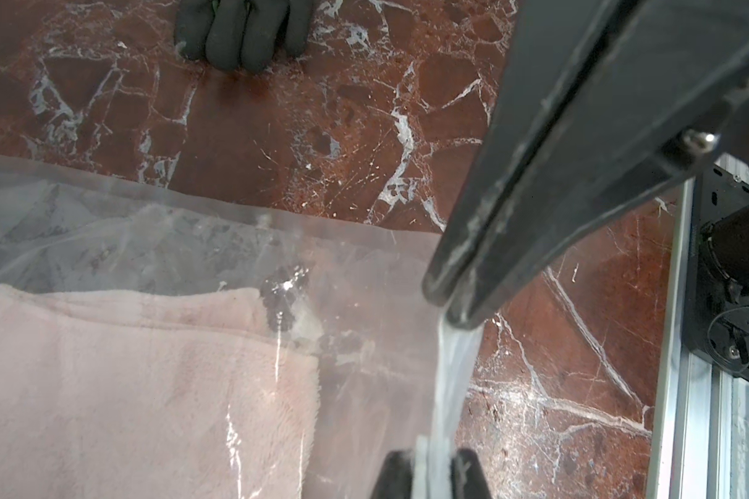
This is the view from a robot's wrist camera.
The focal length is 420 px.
- Which image half, right or left, should the arm drop a lid in so it is on the other side from the part of the pink folded towel @ [65, 413]?
= right
- To blur out the part of the pink folded towel @ [65, 413] for privacy, which half of the image can stay sharp, right or left?
= right
